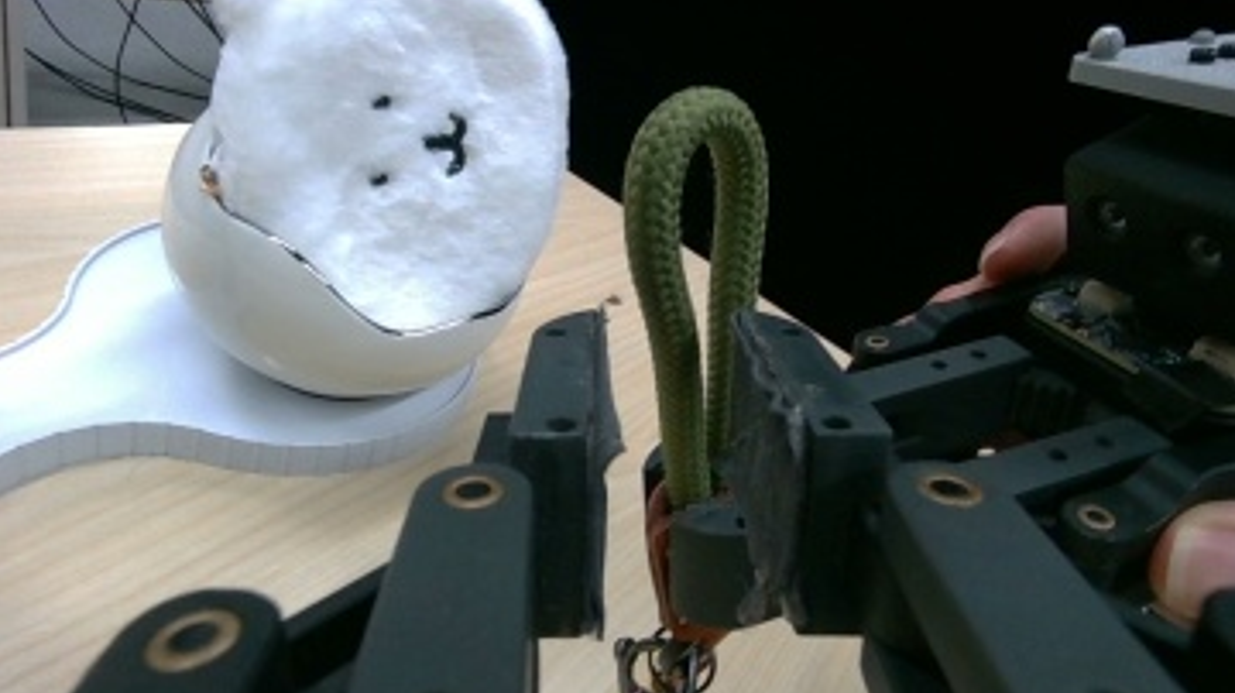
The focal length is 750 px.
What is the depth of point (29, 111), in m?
1.492
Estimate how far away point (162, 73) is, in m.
1.749
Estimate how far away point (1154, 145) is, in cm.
14.2
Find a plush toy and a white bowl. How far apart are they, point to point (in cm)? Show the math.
Plush toy: pixel (385, 121), depth ≈ 26.1 cm
White bowl: pixel (276, 313), depth ≈ 24.0 cm
Difference across the image ≈ 7.4 cm
Depth difference = 26.1 − 24.0 = 2.1 cm
Total distance = √(difference across the image² + depth difference²) = √(7.4² + 2.1²) = 7.7 cm
